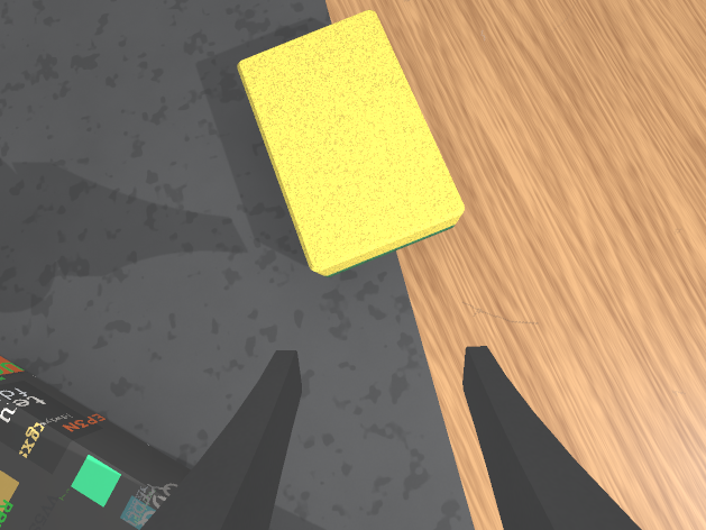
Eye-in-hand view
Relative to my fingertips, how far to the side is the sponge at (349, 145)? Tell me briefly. From here, 0.014m left.
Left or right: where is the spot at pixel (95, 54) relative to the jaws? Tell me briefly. Should be left.
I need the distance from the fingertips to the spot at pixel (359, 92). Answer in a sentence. The spot at pixel (359, 92) is 0.127m away.
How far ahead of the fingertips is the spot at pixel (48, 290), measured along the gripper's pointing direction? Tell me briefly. Approximately 0.089m.
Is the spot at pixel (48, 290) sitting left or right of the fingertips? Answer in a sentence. Pretty sure it's left.
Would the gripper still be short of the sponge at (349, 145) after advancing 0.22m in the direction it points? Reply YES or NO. NO.
